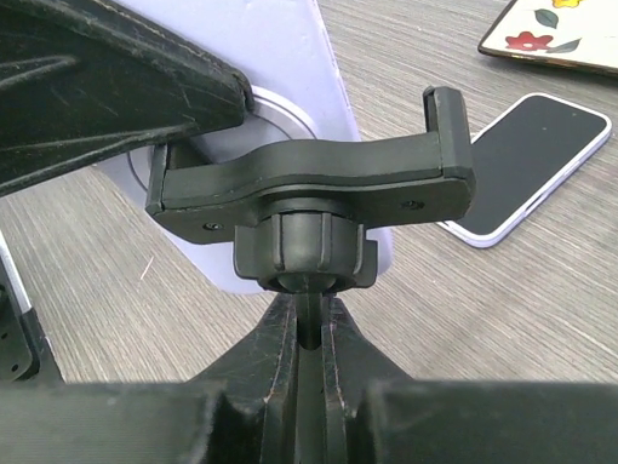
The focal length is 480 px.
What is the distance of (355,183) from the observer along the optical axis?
100 mm

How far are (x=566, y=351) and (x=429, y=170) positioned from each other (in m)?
0.229

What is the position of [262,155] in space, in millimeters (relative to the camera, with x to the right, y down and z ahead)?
(-10, -17, 104)

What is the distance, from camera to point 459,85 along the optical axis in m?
0.439

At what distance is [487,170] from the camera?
355mm

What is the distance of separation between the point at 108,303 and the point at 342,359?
0.356 m

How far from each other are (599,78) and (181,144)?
15.81 inches

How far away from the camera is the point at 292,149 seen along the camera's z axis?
103 millimetres

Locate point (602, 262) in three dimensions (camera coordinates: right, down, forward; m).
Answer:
(0.188, 0.019, 0.297)

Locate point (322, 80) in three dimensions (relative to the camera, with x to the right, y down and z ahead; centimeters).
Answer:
(0.3, -3.6, 11.6)

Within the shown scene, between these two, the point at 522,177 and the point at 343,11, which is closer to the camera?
the point at 522,177

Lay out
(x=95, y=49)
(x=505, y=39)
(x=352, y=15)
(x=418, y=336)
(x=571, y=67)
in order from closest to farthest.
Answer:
(x=95, y=49) < (x=418, y=336) < (x=571, y=67) < (x=505, y=39) < (x=352, y=15)

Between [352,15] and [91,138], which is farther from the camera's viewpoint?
[352,15]

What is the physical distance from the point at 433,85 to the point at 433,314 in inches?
9.48

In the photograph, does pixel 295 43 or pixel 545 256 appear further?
pixel 545 256

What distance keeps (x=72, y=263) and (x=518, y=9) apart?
0.486m

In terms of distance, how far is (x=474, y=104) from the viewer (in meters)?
0.418

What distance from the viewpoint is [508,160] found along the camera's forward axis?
35.5 cm

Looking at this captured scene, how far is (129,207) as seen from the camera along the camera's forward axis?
0.470 meters

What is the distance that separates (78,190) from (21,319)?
0.157 metres

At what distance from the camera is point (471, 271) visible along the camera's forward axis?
32.0 centimetres

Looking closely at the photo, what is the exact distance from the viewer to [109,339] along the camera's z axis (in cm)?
37.5

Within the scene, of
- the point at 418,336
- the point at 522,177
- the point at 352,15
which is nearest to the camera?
the point at 418,336
